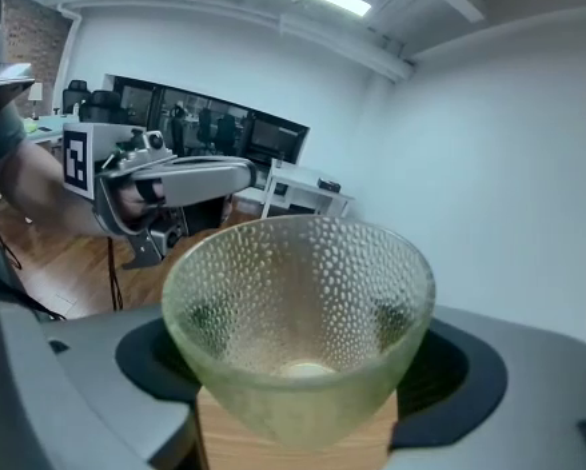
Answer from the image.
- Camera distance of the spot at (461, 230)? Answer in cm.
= 115.2
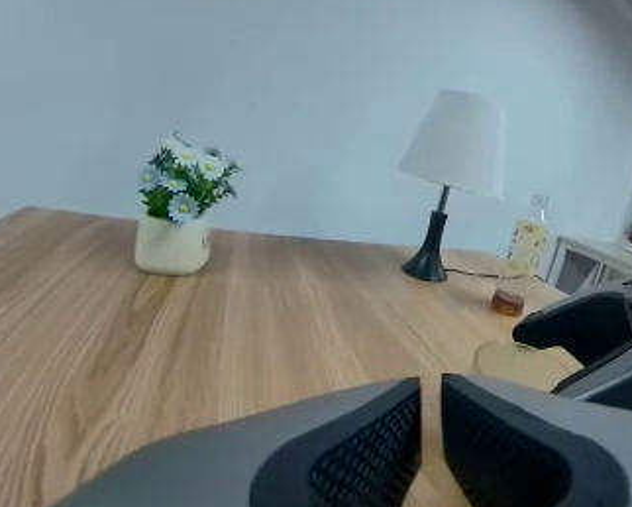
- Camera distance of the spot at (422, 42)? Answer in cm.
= 104.7
